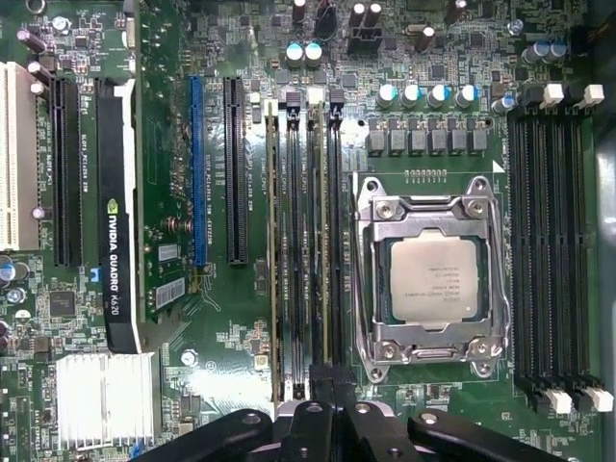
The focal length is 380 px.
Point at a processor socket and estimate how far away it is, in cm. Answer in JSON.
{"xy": [433, 279], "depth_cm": 18.6}
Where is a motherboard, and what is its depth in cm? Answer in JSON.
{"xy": [222, 357], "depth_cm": 18.9}
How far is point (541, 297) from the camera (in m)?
0.193
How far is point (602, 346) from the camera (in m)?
0.195
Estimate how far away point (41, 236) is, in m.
0.185
